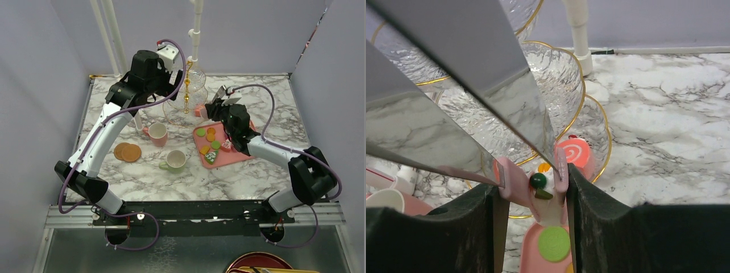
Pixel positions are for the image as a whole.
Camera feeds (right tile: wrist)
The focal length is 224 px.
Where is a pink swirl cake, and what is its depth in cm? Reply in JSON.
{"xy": [572, 155], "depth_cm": 31.3}
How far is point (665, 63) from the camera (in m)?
0.415
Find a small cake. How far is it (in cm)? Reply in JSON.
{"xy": [548, 211], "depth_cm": 13.5}
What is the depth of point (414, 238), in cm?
4.1
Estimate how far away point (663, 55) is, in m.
0.426
